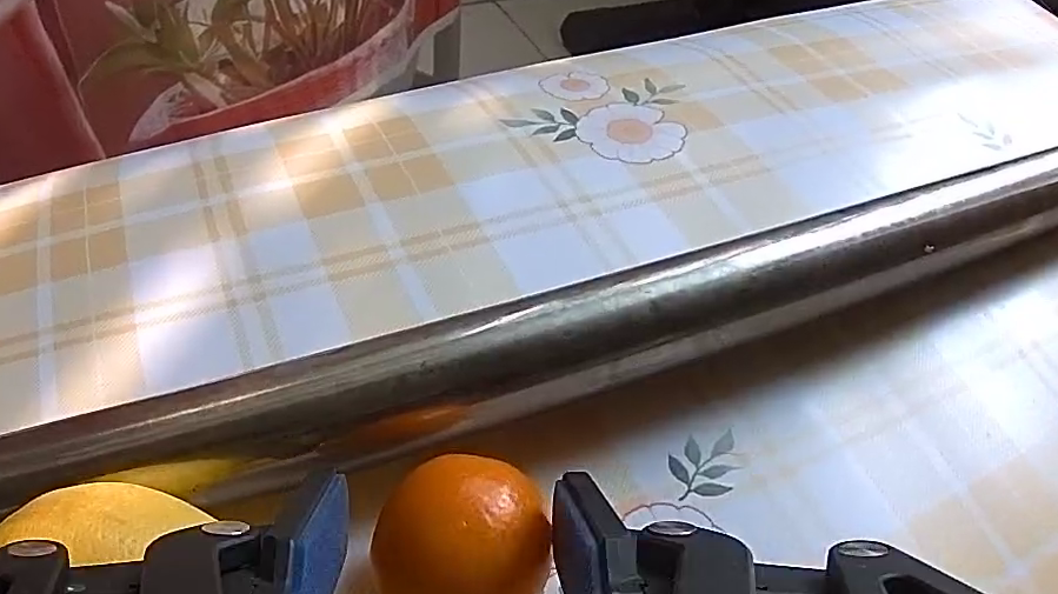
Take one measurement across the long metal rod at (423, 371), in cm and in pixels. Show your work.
Actual size ≈ 2.5 cm
Opposite edges: (412, 330), (441, 438)
Size in the image = sqrt((441 - 412)^2 + (438 - 330)^2) = 112 px
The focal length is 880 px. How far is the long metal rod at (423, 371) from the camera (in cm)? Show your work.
Distance from the camera = focal length * actual size / size in the image = 880 * 2.5 / 112 = 19.6 cm
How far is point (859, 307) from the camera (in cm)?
24.0
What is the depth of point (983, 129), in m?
0.316
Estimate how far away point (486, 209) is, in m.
0.275
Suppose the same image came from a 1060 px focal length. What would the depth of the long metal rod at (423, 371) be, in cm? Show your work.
Distance from the camera = focal length * actual size / size in the image = 1060 * 2.5 / 112 = 23.7 cm
